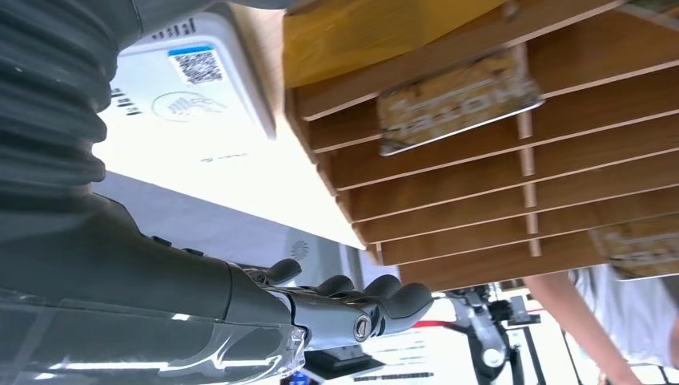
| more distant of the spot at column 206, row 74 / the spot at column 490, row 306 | The spot at column 490, row 306 |
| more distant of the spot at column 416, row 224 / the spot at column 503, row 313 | The spot at column 503, row 313 |
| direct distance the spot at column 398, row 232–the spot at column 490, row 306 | 1908 millimeters |
